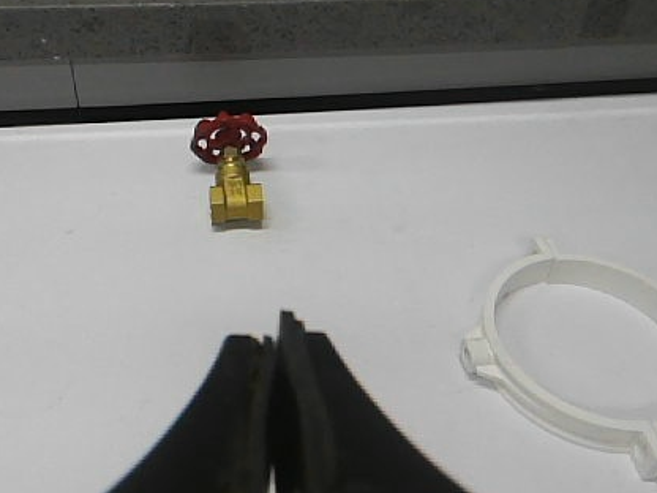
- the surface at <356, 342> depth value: 44.0 cm
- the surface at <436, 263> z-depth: 48.8 cm
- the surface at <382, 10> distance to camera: 53.2 cm
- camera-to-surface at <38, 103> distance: 55.6 cm
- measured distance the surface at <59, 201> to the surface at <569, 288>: 32.7 cm
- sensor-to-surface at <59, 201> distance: 50.0 cm
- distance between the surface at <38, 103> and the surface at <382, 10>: 25.9 cm
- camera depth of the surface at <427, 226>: 51.0 cm
